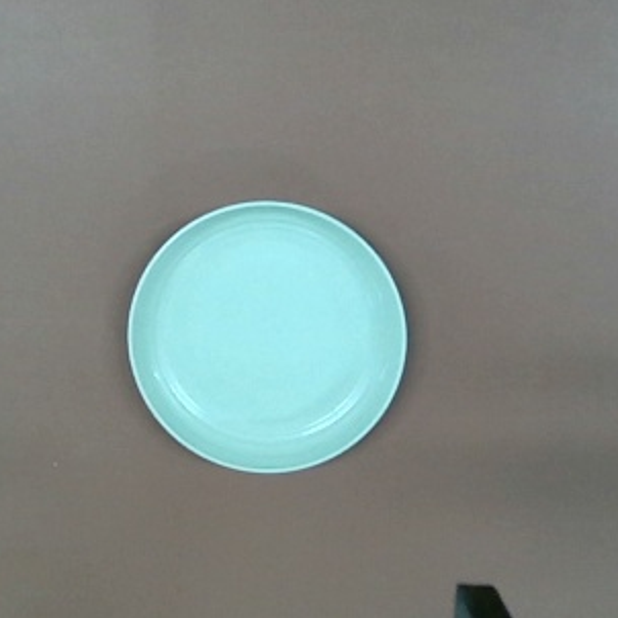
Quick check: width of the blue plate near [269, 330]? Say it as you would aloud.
Twenty centimetres.

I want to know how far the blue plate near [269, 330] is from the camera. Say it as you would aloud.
Fifty-eight centimetres.

